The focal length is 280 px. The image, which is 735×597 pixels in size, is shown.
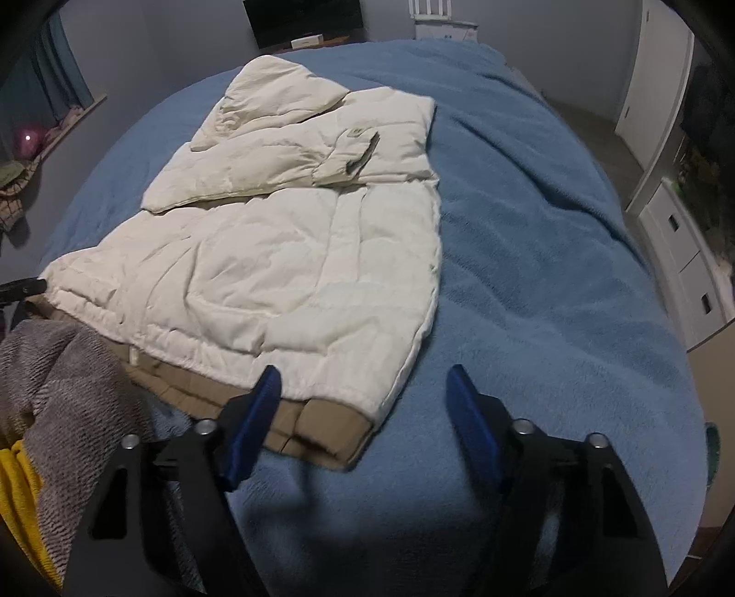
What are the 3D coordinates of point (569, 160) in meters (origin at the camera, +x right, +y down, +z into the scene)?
(0.326, -0.222, 0.328)

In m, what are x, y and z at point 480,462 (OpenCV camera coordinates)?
(0.037, 0.053, 0.076)

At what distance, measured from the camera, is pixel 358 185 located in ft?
1.133

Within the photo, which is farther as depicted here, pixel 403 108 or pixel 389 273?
pixel 403 108

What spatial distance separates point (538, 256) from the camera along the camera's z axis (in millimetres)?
280

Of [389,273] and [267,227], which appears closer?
[389,273]

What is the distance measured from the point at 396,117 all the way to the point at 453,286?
0.301 meters

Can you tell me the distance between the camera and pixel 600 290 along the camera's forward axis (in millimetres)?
252

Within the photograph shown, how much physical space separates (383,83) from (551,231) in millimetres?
499

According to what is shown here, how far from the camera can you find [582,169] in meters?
0.319

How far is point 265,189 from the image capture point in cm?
34.3

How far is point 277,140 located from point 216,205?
13.4 cm

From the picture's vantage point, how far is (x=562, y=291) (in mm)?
262

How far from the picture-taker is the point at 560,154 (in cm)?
33.4

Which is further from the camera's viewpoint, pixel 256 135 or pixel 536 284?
pixel 256 135

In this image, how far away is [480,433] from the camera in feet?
0.260

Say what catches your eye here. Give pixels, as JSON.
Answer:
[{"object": "grey fuzzy sleeve", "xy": [60, 376]}, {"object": "dark screen", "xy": [302, 18]}]

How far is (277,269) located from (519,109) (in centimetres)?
51.1
